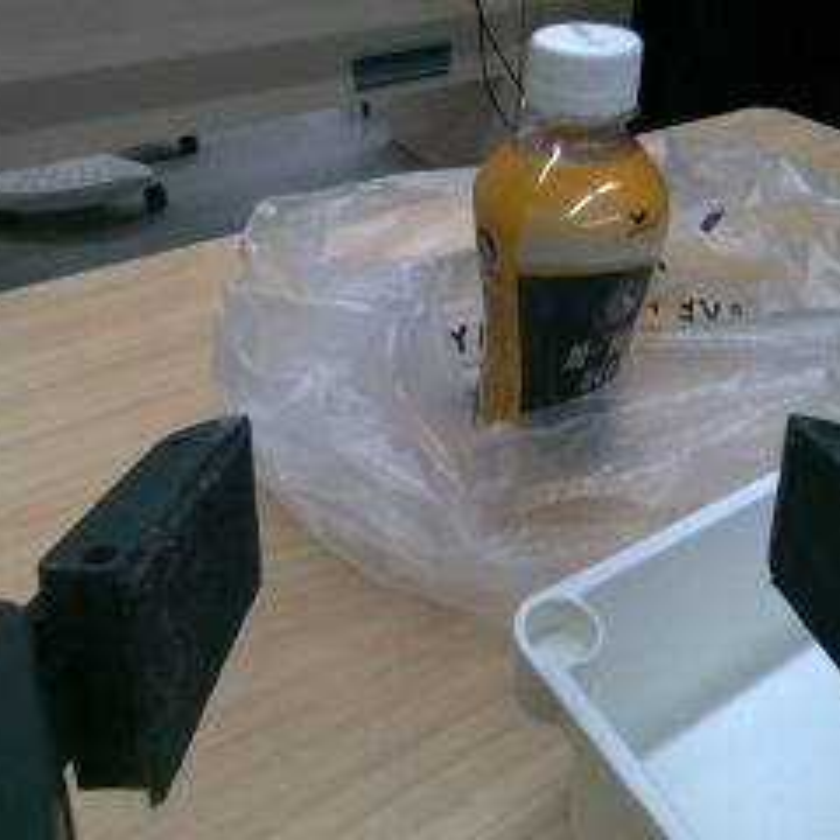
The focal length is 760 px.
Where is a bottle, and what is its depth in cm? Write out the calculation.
Pixel: (572, 183)
Edge pixels: (477, 223), (666, 219)
Span in pixels = sqrt((666 - 477)^2 + (223 - 219)^2) = 189 px
Real span: about 5.3 cm
Depth = focal length * real span / span in pixels = 760 * 5.3 / 189 = 21.3 cm
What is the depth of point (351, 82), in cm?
146.2
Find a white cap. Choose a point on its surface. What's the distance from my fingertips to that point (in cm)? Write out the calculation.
Where the fingertips would meet: pixel (499, 471), depth: about 11.4 cm
White cap: pixel (586, 54), depth: about 19.1 cm
Forward = object depth - fingertip depth = 19.1 - 11.4 = 7.7 cm
Right of the fingertips: about 2.8 cm
Down from the fingertips: about -10.0 cm
Straight-line distance = sqrt(forward^2 + right^2 + down^2) = sqrt(7.7^2 + 2.8^2 + (-10.0)^2) = 12.9 cm
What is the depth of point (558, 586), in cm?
17.1
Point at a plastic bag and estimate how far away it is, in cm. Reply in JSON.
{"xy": [824, 281], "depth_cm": 34.4}
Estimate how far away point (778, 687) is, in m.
0.236
